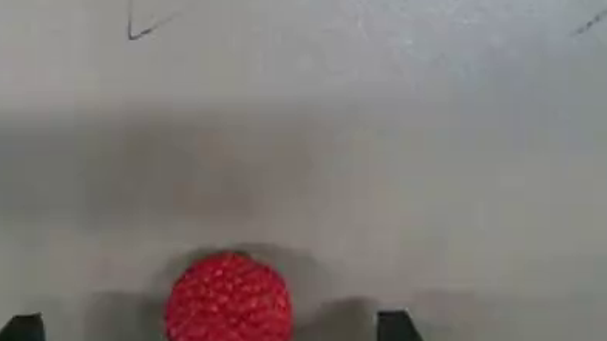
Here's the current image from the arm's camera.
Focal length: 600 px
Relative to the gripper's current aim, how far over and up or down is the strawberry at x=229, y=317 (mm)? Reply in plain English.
Move the gripper 4 millimeters right and 7 millimeters up.
